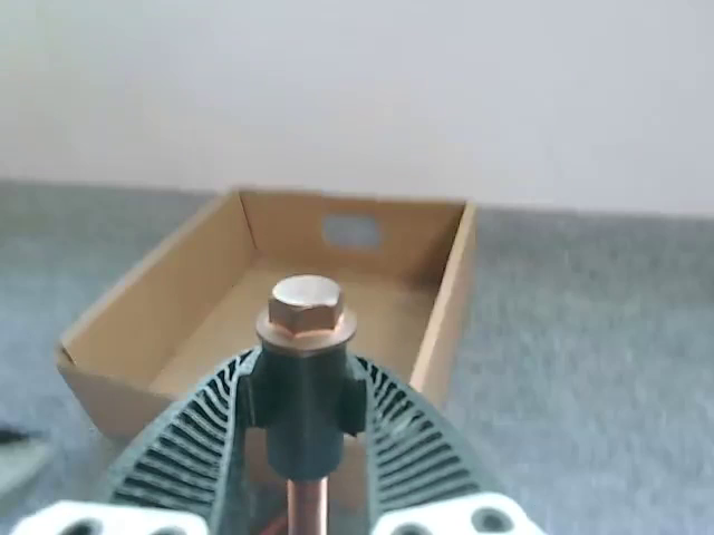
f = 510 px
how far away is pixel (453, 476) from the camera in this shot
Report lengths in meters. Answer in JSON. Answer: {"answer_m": 0.083}
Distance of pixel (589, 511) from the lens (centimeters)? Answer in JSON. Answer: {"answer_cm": 22.7}
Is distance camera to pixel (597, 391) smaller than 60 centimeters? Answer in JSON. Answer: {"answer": true}
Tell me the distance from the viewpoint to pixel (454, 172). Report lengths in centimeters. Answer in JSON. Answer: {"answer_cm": 43.4}
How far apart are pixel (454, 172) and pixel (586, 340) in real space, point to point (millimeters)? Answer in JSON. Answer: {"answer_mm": 183}
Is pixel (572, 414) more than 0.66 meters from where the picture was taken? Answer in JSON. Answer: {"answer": false}
